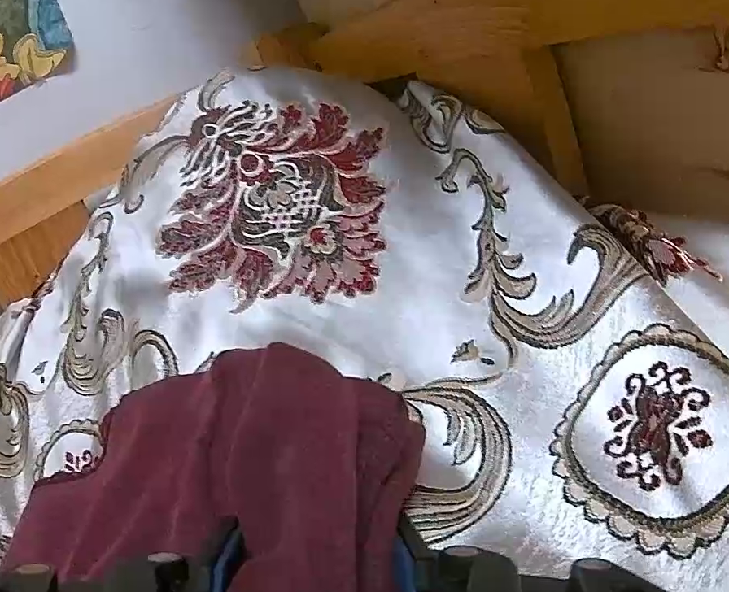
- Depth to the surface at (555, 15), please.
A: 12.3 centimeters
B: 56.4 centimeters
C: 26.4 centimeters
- C: 26.4 centimeters
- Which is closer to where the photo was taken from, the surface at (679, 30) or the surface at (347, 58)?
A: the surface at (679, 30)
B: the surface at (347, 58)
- A: the surface at (679, 30)
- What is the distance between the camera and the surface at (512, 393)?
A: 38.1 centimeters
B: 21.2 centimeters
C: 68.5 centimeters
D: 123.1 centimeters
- B: 21.2 centimeters
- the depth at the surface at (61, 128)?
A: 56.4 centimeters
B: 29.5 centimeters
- A: 56.4 centimeters
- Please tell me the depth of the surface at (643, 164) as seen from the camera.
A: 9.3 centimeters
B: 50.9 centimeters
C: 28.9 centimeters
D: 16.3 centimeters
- C: 28.9 centimeters
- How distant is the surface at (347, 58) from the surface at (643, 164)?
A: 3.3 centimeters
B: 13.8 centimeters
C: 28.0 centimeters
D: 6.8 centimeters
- C: 28.0 centimeters
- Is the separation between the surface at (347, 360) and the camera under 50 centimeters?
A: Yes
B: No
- A: Yes
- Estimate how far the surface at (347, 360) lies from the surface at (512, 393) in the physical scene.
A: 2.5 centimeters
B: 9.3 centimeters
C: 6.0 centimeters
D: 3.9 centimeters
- B: 9.3 centimeters
